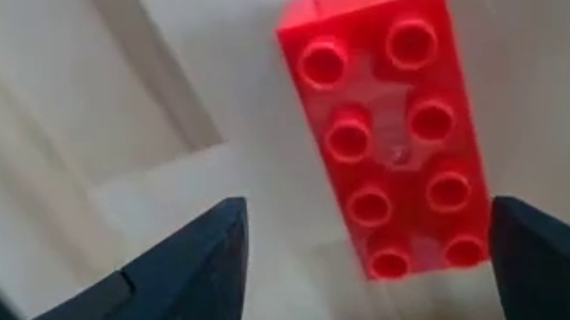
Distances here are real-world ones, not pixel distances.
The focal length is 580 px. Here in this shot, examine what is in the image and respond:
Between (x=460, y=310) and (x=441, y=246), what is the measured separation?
0.05 m

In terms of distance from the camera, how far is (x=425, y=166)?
0.11m

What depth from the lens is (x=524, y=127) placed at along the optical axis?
0.13m

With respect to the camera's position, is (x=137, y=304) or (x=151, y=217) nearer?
(x=137, y=304)

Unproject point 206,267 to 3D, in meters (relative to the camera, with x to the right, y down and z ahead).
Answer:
(-0.011, 0.015, 0.081)

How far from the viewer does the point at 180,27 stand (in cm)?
12.9

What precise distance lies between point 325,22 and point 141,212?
0.08 m

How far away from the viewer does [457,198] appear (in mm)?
115

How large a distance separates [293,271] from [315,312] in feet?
0.05

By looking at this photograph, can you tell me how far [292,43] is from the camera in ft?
0.35

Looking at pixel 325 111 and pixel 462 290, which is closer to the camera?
pixel 325 111

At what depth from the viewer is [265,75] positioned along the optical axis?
13.1 cm

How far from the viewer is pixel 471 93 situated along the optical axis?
0.12m

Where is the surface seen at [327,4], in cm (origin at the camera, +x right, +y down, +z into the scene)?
(0.8, -3.0, 11.0)

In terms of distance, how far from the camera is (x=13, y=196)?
0.16m

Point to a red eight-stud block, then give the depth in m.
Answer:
(391, 121), 0.111 m

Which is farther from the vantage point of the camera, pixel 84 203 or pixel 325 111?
pixel 84 203

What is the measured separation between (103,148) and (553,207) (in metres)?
0.11
